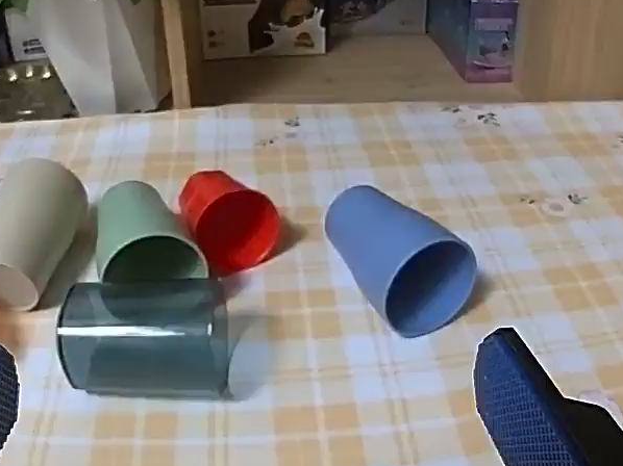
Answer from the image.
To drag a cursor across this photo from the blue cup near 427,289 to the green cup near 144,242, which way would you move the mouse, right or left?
left
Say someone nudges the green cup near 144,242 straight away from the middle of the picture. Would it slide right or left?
left
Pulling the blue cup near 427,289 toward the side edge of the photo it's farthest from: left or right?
left
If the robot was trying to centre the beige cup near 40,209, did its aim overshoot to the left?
no
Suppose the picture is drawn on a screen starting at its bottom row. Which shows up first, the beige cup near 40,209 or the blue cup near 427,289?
the blue cup
